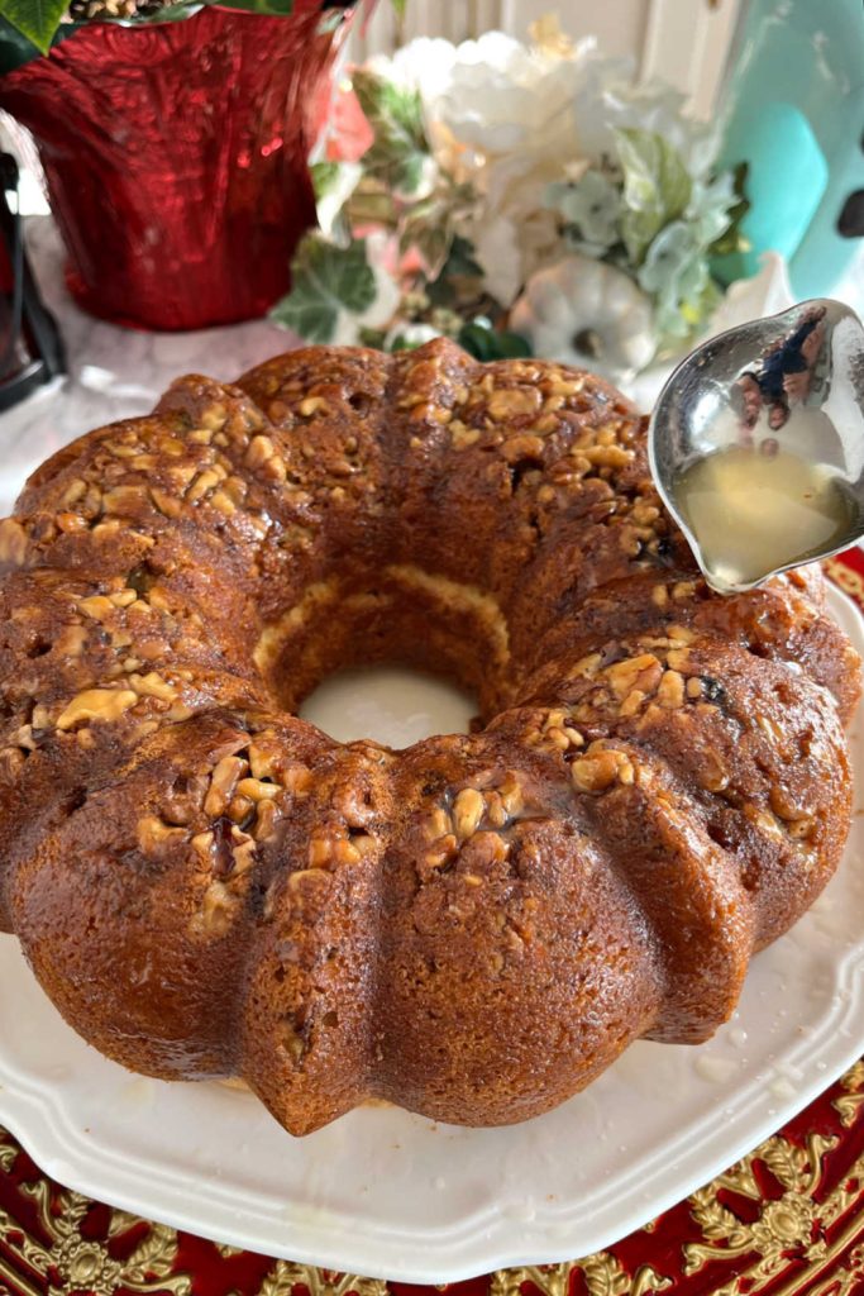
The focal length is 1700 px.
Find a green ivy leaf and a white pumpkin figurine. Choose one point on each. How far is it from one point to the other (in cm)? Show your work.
Green ivy leaf: pixel (649, 186), depth ≈ 73.3 cm
White pumpkin figurine: pixel (587, 318), depth ≈ 76.0 cm
Difference across the image ≈ 5.7 cm
Depth difference = 76.0 - 73.3 = 2.7 cm
Distance = sqrt(difference across the image^2 + depth difference^2) = sqrt(5.7^2 + 2.7^2) = 6.3 cm
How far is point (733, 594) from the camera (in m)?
0.559
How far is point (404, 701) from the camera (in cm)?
64.1
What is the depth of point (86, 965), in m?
0.508
